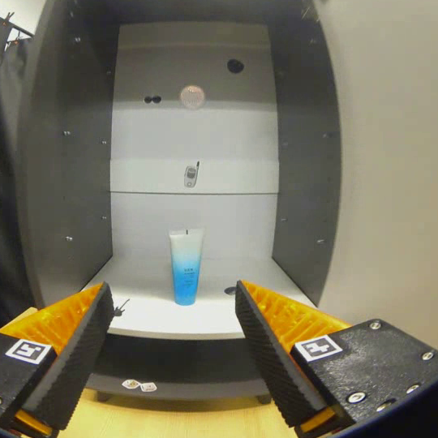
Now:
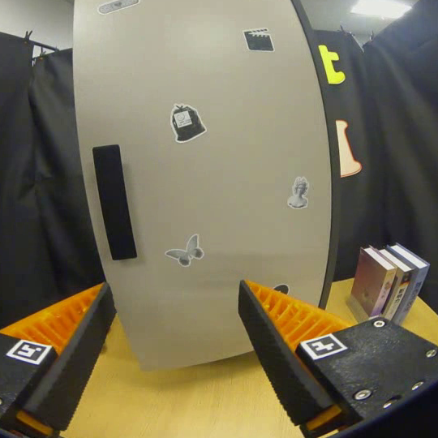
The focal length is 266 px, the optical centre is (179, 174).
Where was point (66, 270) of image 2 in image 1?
[1, 278]
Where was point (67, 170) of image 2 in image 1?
[14, 168]
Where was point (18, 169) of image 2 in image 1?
out of view
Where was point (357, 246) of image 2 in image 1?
hidden
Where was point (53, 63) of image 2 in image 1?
[26, 50]
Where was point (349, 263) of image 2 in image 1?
hidden
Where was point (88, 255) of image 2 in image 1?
[28, 272]
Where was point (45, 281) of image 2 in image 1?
out of view
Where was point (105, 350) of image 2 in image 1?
hidden
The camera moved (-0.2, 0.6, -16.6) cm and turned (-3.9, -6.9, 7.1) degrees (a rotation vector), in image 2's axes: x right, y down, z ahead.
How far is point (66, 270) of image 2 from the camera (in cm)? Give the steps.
Same point in image 1: (1, 278)
Lens distortion: too large to triangulate
Depth ≈ 95.8 cm
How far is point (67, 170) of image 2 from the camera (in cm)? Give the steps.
Same point in image 1: (14, 168)
Lens distortion: too large to triangulate
Depth ≈ 97.6 cm
